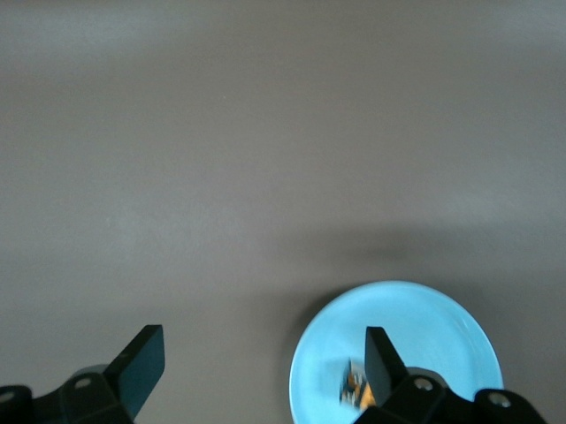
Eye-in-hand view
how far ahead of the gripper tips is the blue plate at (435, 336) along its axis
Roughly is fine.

14 cm

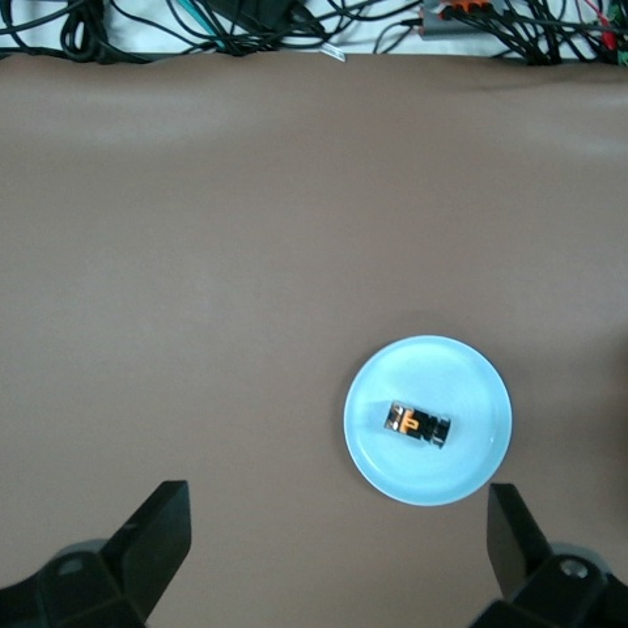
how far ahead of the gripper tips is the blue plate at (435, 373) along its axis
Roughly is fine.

41 cm

